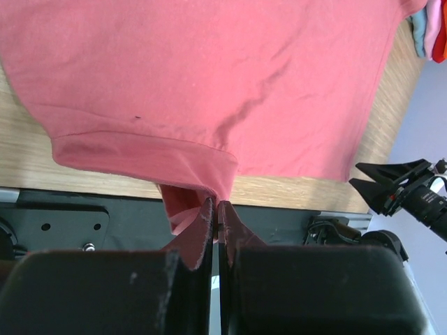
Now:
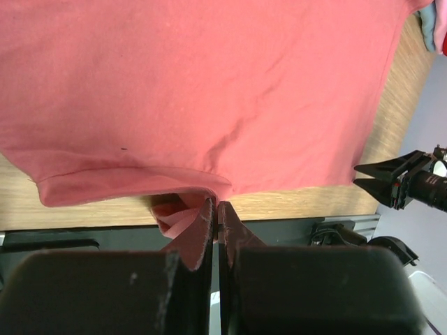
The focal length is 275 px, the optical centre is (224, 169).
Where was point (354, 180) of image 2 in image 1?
[350, 179]
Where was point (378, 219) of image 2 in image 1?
[369, 219]
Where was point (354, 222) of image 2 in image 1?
[348, 219]
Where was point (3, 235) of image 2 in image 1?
[17, 192]
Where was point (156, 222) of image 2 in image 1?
[162, 198]
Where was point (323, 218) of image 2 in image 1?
[319, 212]
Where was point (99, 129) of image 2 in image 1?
[116, 94]
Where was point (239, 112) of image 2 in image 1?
[246, 94]
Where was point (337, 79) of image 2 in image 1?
[336, 74]
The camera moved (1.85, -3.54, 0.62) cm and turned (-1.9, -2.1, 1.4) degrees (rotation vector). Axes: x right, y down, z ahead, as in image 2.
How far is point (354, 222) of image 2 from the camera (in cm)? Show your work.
Same point in image 1: (348, 219)
Lens distortion: small
Corrected for the turn = (348, 219) rotated by (1.9, 2.1, -1.4) degrees = (361, 207)
Parallax in y = 207 − 222 = -15 px
Pixels from centre = 207 − 169 = 38 px
Depth = (focal length × move down − pixels from centre × move ahead) ÷ parallax = (275 × (-3.54) − 38 × 0.62) ÷ (-15) = (-973.5 − 23.56) ÷ (-15) = -997.06 ÷ (-15) = 66.5 cm
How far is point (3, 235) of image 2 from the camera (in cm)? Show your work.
Same point in image 1: (17, 192)
Lens distortion: small
Corrected for the turn = (17, 192) rotated by (1.9, 2.1, -1.4) degrees = (33, 187)
Parallax in y = 187 − 235 = -48 px
Pixels from centre = 187 − 169 = 18 px
Depth = (focal length × move down − pixels from centre × move ahead) ÷ parallax = (275 × (-3.54) − 18 × 0.62) ÷ (-48) = (-973.5 − 11.16) ÷ (-48) = -984.66 ÷ (-48) = 20.5 cm
